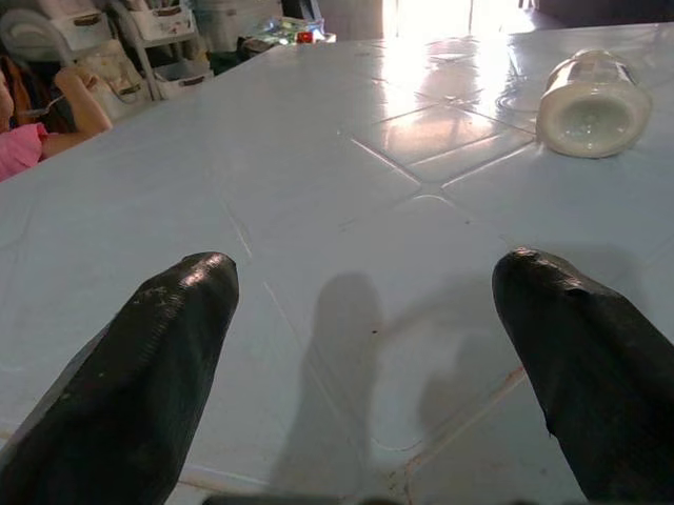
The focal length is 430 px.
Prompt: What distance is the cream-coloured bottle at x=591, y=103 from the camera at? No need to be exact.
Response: 26 cm

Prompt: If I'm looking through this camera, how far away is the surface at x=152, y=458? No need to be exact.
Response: 6 cm

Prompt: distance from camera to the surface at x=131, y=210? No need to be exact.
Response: 27 cm

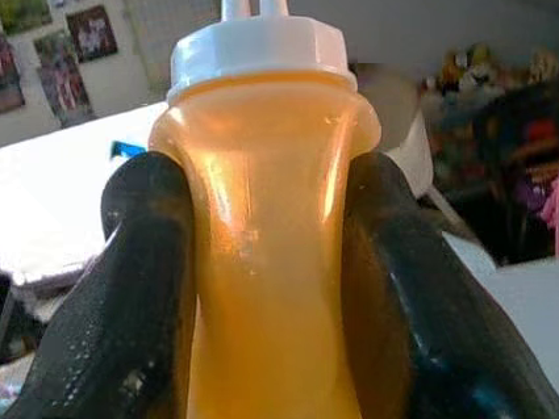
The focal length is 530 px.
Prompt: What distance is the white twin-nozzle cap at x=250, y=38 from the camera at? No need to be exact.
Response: 9 cm

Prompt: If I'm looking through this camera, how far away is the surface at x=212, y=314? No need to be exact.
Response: 8 cm

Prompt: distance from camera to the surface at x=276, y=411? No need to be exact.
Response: 8 cm

